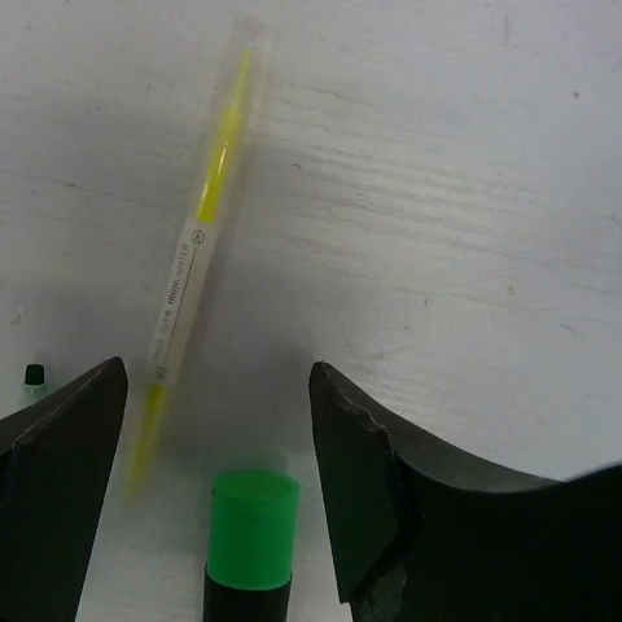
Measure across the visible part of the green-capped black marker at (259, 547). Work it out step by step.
Real size ~ 2.5 cm
Endpoints: (209, 543), (292, 550)
Size in the image = sqrt((292 - 209)**2 + (550 - 543)**2) = 83 px
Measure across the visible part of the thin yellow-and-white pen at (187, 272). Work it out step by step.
Real size ~ 13.9 cm
Endpoints: (128, 495), (250, 43)
Size in the image = sqrt((250 - 128)**2 + (495 - 43)**2) = 468 px
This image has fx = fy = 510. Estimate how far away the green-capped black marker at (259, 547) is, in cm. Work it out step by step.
Depth = focal length * real size / size in the image = 510 * 2.5 / 83 = 15.4 cm
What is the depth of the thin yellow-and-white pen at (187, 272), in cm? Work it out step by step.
Depth = focal length * real size / size in the image = 510 * 13.9 / 468 = 15.1 cm
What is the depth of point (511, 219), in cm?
14.3
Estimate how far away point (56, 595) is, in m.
0.094
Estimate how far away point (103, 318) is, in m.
0.150
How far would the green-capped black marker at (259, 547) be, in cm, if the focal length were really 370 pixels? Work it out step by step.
Depth = focal length * real size / size in the image = 370 * 2.5 / 83 = 11.1 cm
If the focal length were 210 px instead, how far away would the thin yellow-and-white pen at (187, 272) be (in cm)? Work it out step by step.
Depth = focal length * real size / size in the image = 210 * 13.9 / 468 = 6.2 cm
